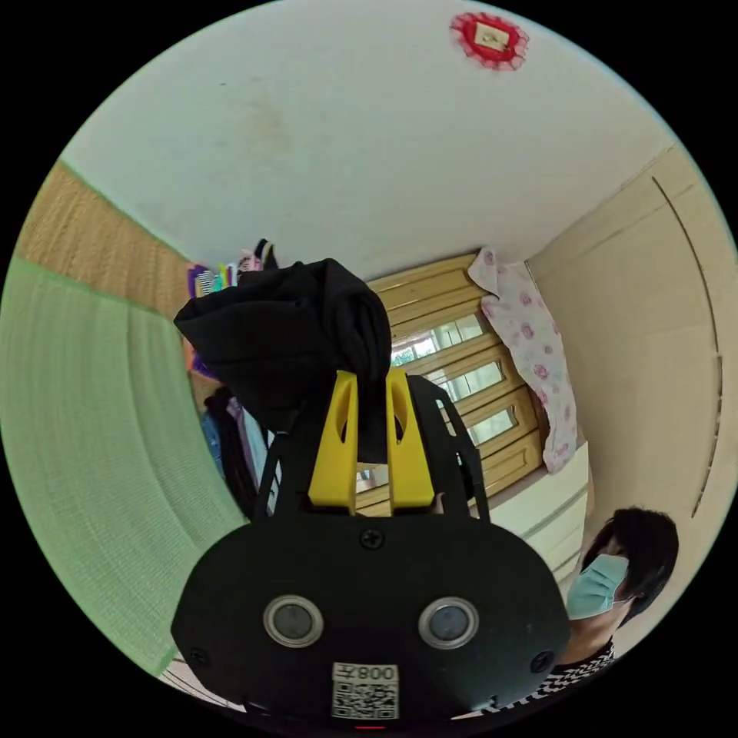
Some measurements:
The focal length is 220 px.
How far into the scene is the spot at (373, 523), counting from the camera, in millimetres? I'd estimate 50 millimetres.
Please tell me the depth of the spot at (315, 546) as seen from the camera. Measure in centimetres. About 4.4 centimetres.
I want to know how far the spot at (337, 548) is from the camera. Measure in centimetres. Somewhere near 4.4 centimetres.
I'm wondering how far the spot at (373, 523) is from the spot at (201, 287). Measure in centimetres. About 29.3 centimetres apart.
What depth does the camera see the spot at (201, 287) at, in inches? Around 7.7 inches.
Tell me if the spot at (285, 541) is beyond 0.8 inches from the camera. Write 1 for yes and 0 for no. 1
